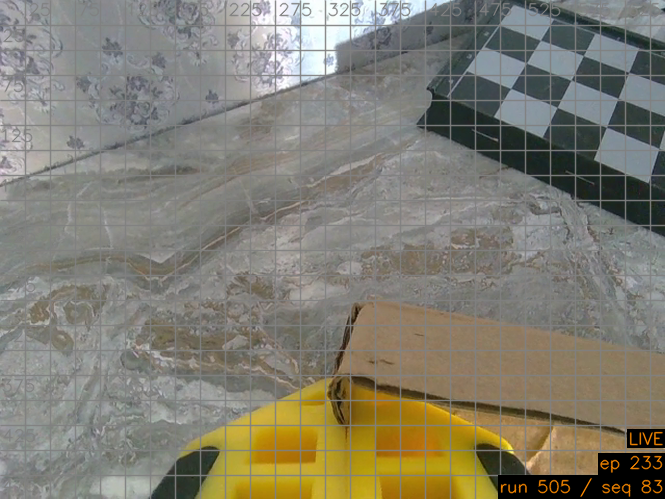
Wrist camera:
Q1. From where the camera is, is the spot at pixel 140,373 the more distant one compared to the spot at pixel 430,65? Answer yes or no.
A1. no

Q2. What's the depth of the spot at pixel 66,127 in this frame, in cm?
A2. 31.3

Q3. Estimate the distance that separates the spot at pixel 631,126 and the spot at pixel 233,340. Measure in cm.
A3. 34.2

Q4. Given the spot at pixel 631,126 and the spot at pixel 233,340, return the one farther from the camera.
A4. spot at pixel 631,126

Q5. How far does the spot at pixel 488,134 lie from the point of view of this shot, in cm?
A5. 33.2

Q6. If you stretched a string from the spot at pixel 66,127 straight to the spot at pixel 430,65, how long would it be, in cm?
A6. 33.1

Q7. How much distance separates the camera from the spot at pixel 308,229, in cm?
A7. 31.0

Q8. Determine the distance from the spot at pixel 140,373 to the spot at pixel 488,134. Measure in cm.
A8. 31.0

